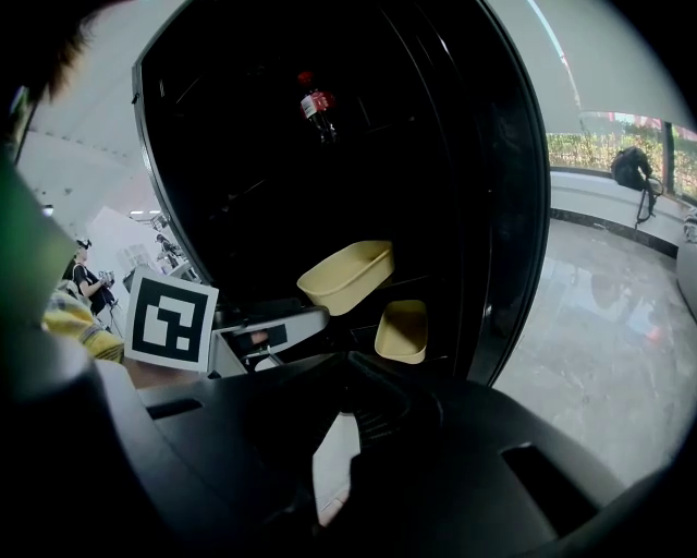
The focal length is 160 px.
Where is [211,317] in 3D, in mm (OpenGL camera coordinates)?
(-106, -33, -103)

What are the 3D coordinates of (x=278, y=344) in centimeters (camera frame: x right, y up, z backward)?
(-7.0, -6.8, -14.5)

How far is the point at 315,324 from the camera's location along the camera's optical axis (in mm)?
169

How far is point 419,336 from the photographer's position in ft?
1.14

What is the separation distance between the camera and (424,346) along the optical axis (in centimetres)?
32.2

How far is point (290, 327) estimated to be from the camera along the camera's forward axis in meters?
0.15

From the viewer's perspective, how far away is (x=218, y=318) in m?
0.12

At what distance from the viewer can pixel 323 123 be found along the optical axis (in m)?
0.18

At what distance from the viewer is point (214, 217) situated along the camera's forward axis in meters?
0.20

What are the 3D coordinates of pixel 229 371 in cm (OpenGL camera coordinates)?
(-9.9, -7.9, -10.6)

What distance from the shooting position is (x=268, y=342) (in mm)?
140

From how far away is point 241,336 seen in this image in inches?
4.91
